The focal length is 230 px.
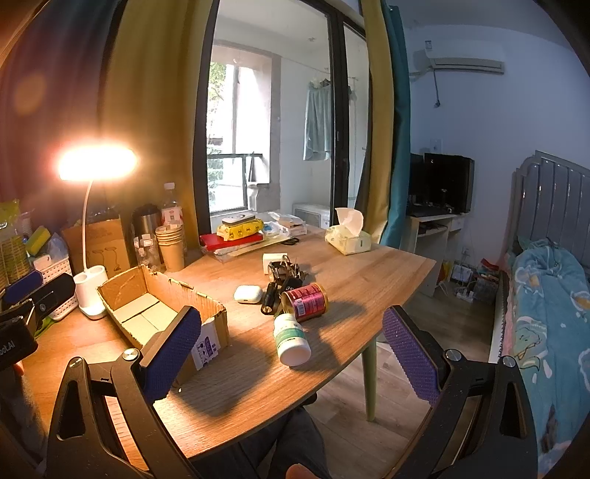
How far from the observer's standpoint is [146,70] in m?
0.403

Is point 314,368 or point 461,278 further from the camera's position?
point 461,278

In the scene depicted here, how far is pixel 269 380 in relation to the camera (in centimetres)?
24.5

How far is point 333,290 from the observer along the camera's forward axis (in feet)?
1.482

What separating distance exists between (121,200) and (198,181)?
293 mm

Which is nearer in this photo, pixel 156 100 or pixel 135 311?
pixel 135 311

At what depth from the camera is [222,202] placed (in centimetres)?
257.4

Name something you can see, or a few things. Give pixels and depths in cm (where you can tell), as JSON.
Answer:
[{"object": "white pill bottle", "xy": [291, 338], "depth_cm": 26.7}, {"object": "red can", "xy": [305, 299], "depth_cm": 34.3}, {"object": "open cardboard box", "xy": [162, 309], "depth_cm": 36.8}, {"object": "wooden table", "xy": [368, 279], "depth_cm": 48.3}, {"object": "bed", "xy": [545, 294]}, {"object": "tissue box", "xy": [349, 237], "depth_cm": 60.6}]

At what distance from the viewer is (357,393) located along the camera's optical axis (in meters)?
0.835

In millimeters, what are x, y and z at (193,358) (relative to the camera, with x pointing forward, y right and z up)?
(235, -121, -145)

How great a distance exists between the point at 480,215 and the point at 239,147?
8.771 ft

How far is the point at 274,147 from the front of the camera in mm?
2365

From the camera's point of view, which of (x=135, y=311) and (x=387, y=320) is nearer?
(x=387, y=320)

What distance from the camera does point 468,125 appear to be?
4.484 feet

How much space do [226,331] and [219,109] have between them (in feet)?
9.101

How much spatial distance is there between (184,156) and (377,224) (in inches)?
41.15

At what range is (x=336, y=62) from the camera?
3.380ft

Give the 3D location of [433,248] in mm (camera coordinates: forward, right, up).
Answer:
(1442, 1040, -58)
